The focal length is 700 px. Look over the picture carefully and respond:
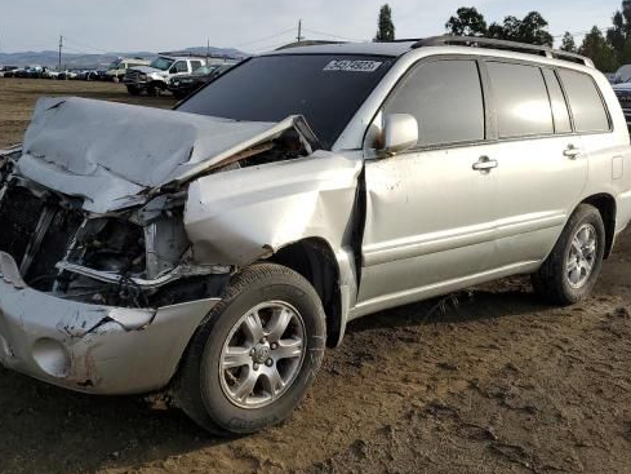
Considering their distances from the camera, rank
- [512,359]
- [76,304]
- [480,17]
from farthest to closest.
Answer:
[480,17], [512,359], [76,304]

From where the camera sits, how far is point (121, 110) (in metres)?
3.63

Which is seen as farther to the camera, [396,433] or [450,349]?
[450,349]

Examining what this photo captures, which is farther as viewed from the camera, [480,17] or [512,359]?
[480,17]

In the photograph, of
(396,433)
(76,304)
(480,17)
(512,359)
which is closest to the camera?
(76,304)

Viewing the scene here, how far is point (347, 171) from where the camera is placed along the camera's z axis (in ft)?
11.3

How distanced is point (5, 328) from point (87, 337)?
1.40 ft

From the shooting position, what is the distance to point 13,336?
277cm

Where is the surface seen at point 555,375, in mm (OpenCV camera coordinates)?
(1364, 785, 4036)

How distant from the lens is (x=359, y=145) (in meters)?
3.58

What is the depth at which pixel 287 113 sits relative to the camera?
3926mm

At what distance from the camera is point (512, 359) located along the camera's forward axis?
4.22m

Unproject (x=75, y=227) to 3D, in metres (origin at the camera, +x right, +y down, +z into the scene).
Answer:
(-1.06, -0.04, 3.06)

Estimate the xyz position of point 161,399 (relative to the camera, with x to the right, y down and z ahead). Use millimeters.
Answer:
(-757, 801, 3434)

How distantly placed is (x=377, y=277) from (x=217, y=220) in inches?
45.7

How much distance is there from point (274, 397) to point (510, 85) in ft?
8.58

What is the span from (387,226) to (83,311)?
5.37ft

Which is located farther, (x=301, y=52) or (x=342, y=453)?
(x=301, y=52)

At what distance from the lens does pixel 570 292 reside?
519cm

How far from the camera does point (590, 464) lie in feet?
10.3

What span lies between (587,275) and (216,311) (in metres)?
3.52

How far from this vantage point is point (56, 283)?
290 centimetres

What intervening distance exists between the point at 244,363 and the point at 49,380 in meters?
0.82
